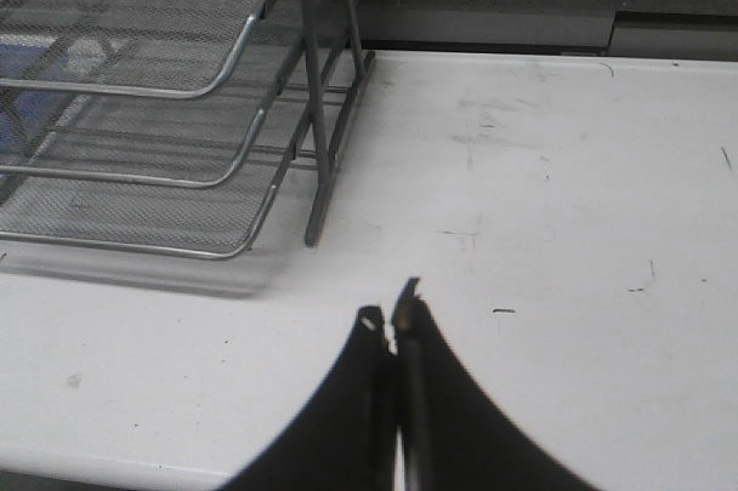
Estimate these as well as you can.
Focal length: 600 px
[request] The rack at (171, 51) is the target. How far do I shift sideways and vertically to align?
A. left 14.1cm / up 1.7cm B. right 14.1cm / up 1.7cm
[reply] A
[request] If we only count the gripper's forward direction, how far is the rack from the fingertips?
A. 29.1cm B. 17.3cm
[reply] A
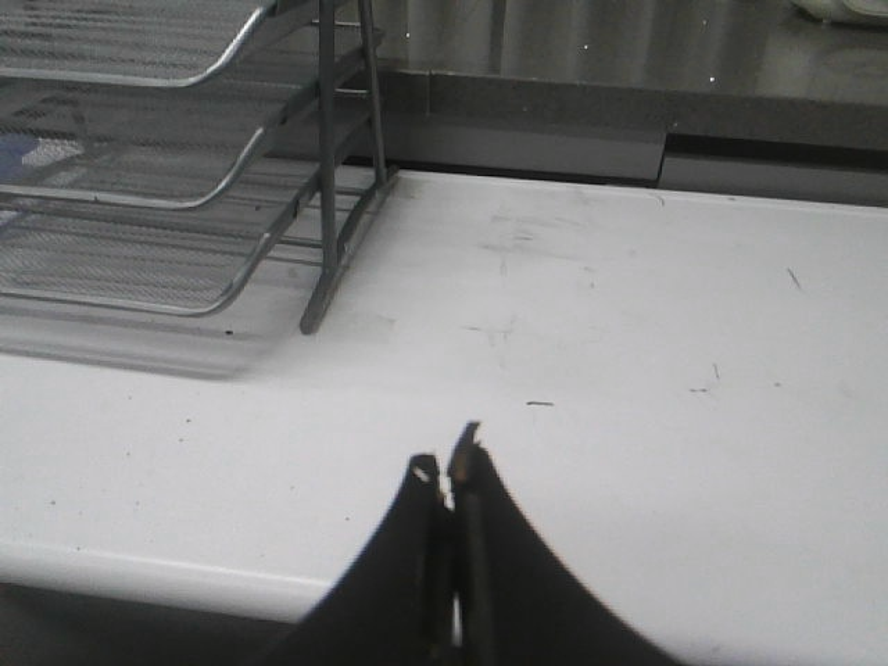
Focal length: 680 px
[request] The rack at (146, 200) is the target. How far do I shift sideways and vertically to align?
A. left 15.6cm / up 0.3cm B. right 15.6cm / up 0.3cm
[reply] A
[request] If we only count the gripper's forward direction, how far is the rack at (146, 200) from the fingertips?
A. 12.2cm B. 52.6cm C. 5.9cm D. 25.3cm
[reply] D
